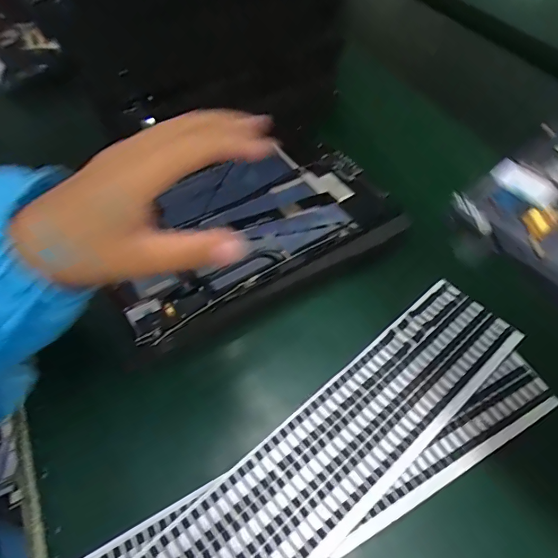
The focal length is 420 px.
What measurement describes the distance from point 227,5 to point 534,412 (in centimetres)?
40.5

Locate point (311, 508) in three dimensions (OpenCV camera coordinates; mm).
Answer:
(19, 135, 248)

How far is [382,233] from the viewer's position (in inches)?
13.86

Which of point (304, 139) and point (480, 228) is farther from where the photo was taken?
point (304, 139)

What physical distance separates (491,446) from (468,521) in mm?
48

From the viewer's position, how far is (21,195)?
0.20 meters

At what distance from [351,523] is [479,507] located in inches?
3.05

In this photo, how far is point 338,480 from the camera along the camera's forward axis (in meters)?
0.26

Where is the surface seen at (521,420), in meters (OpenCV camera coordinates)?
(0.160, 0.093, 0.278)

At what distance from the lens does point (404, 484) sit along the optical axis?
0.842ft

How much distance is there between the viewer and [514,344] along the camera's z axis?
1.012 feet

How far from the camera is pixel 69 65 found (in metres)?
0.48

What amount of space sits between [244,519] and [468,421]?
155 mm

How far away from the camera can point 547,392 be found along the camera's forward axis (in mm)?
287

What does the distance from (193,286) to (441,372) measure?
18.8cm

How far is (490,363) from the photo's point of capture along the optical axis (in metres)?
0.30

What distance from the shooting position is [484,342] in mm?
309

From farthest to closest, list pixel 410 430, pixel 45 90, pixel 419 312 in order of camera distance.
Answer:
1. pixel 45 90
2. pixel 419 312
3. pixel 410 430

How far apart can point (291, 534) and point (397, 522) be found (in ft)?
0.20

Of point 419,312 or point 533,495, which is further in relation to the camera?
point 419,312

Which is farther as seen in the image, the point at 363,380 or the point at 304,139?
the point at 304,139

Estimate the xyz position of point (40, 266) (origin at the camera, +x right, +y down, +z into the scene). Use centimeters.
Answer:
(-10.8, -0.6, 19.2)

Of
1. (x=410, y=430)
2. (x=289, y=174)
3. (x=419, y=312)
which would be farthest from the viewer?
(x=289, y=174)
